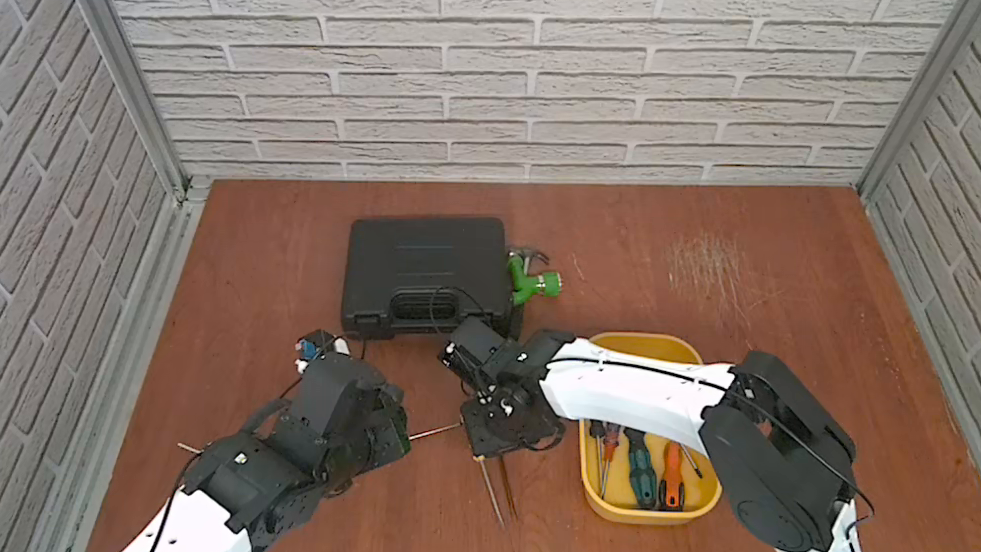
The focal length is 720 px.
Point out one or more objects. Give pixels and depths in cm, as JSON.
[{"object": "black plastic tool case", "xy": [408, 278], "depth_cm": 102.3}, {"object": "green plastic nozzle tool", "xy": [548, 285], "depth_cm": 106.3}]
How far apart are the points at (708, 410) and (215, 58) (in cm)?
88.5
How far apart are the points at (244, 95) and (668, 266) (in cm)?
71.5
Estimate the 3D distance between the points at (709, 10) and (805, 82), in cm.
21.6
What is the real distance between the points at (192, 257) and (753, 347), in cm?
86.3
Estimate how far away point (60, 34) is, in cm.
93.3
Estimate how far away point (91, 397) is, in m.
1.024
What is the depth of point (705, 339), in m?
1.052
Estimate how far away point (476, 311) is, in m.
0.997
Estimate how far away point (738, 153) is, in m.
1.225
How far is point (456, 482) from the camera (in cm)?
91.1
